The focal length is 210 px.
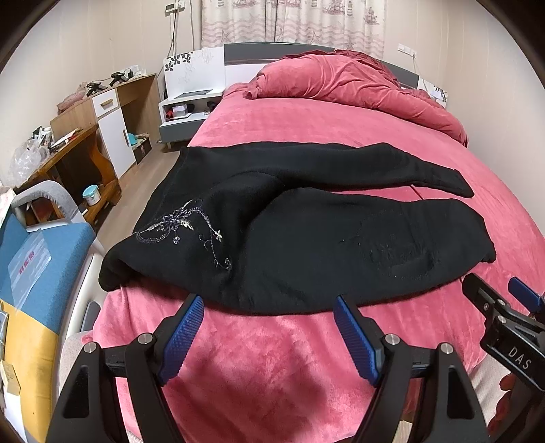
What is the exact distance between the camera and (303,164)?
0.354 metres

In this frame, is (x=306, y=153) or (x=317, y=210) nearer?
(x=317, y=210)

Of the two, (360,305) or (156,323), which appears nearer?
(156,323)

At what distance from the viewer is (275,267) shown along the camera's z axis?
25.4 centimetres

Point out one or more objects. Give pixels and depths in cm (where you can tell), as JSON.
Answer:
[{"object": "pink bed", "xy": [273, 375], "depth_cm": 17.6}, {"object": "wooden desk", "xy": [78, 143]}, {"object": "white nightstand", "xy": [184, 112], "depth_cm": 140.3}, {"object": "bunched pink duvet", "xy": [358, 89], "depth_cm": 88.1}]

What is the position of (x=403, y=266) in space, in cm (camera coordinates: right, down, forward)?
(19.1, 4.2, 24.9)

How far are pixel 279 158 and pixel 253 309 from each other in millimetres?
269

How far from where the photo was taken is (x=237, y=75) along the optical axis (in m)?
1.348

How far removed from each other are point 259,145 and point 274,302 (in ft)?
1.166

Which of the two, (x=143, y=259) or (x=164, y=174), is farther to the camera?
(x=164, y=174)

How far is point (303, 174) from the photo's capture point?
34.2 centimetres

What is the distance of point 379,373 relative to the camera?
0.188ft

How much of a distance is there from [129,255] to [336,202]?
0.997 ft

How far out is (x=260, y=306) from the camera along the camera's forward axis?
0.216 meters

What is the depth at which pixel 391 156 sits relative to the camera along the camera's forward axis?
1.281ft

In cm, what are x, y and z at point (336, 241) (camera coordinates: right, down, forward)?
(9.5, 0.8, 28.4)

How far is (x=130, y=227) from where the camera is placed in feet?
3.185

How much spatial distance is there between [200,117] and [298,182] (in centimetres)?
146.4
